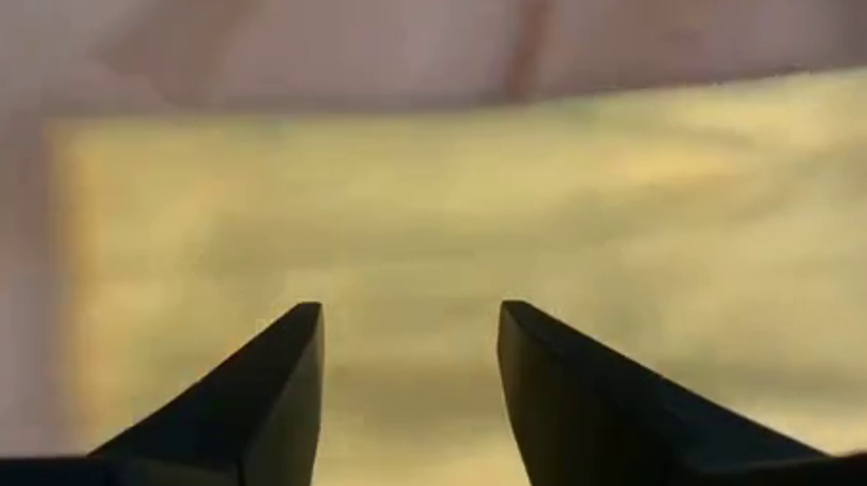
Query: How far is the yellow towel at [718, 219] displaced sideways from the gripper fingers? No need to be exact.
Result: Roughly 4 in right.
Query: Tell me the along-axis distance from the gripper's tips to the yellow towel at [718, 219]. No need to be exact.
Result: The yellow towel at [718, 219] is 3 in ahead.
